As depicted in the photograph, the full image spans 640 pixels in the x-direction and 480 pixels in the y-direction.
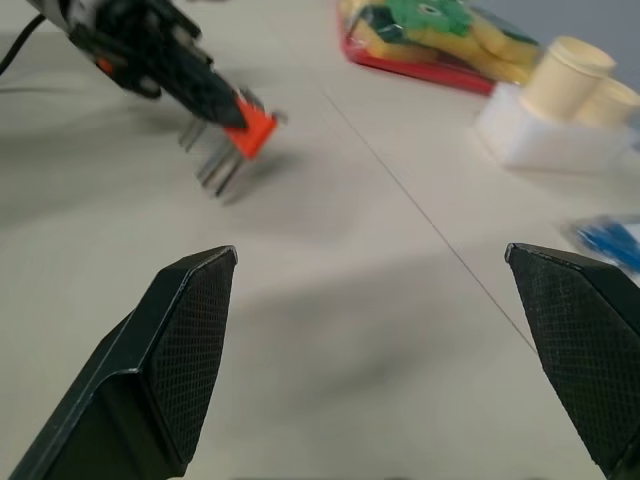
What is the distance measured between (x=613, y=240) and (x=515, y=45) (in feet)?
0.976

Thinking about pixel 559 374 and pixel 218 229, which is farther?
pixel 218 229

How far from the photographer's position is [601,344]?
67 millimetres

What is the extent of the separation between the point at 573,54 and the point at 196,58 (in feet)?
1.147

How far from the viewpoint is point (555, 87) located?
0.394 metres

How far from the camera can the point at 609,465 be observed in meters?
0.065

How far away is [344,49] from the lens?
51.5cm

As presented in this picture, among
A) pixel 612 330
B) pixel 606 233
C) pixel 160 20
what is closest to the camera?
pixel 612 330

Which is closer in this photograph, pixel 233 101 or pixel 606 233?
pixel 233 101

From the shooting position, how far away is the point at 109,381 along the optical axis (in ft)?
0.183

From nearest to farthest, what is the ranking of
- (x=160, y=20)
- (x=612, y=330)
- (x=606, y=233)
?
(x=612, y=330)
(x=160, y=20)
(x=606, y=233)

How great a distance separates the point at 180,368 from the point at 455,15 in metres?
0.563

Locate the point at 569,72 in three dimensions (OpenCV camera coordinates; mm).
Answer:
(246, -161, 379)

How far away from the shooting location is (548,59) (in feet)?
1.283

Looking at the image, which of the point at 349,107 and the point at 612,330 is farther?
the point at 349,107

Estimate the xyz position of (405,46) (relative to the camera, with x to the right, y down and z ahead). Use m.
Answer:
(0.113, -0.241, 0.492)

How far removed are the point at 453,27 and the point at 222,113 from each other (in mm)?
382

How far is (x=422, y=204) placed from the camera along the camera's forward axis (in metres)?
0.358

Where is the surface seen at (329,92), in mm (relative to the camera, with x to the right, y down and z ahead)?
(16, -170, 457)

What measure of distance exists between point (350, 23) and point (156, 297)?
1.709ft

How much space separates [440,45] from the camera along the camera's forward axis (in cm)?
49.5

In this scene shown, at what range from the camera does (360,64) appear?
0.519m

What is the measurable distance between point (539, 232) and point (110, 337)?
0.397 m
